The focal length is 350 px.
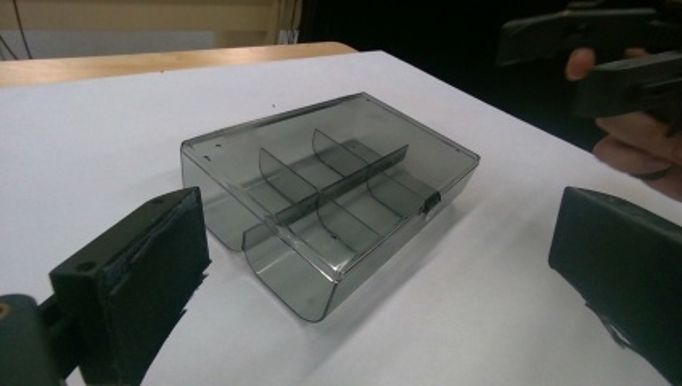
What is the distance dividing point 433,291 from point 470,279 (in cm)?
3.4

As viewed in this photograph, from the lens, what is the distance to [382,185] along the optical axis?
28.8 centimetres

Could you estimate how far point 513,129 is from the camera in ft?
1.55

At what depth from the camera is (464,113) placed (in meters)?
0.48

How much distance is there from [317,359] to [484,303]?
117 millimetres

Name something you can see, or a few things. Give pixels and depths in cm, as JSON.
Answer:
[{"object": "small latch", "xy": [433, 203], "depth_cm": 21.4}]

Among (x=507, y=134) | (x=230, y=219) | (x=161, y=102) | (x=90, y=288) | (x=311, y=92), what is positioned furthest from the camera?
(x=507, y=134)

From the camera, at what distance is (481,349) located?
0.20 metres

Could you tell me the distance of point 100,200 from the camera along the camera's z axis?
8.43 inches

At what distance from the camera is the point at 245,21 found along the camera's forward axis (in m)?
1.64

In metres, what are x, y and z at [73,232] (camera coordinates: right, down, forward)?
(-0.148, 0.022, 0.191)

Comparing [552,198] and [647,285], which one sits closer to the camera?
[647,285]

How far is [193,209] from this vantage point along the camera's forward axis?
74mm

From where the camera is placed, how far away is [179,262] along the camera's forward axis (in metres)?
0.07

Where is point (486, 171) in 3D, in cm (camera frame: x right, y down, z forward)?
(15.4, -2.2, 36.4)

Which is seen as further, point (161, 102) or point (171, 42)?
point (171, 42)

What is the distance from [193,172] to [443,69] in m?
1.00

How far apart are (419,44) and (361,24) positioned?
0.28m
